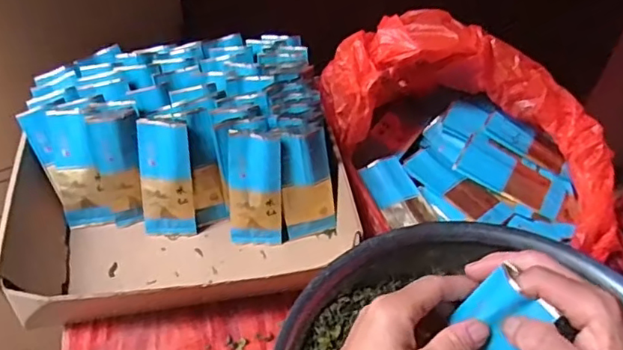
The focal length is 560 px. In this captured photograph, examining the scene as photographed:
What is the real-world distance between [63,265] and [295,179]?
0.826ft

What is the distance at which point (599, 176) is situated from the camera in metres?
0.616

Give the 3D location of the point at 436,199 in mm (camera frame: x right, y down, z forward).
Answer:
(140, 27, 620)

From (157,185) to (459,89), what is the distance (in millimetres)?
377

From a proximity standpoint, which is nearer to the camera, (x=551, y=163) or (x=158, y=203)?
(x=158, y=203)

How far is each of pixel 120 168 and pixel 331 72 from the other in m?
0.264

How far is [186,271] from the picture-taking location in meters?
0.574

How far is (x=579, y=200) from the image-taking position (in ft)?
2.071

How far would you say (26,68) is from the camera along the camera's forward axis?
713 millimetres

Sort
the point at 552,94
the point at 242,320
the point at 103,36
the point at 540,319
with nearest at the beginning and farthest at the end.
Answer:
the point at 540,319
the point at 242,320
the point at 552,94
the point at 103,36

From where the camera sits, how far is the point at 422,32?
62.5cm

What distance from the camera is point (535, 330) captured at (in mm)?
333

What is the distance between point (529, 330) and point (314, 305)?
170mm

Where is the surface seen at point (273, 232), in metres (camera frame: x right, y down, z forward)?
(-0.040, 0.062, 0.595)

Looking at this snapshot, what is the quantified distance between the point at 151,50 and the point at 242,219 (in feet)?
0.806

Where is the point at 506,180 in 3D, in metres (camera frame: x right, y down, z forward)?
(0.225, 0.006, 0.641)

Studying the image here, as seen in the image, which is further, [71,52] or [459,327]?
[71,52]

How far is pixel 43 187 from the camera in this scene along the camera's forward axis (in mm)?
590

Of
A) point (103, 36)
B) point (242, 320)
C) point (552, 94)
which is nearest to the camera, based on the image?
point (242, 320)

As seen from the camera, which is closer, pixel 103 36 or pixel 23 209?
pixel 23 209

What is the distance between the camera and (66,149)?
1.905 ft

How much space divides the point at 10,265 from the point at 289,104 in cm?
30.2

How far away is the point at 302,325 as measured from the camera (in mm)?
437
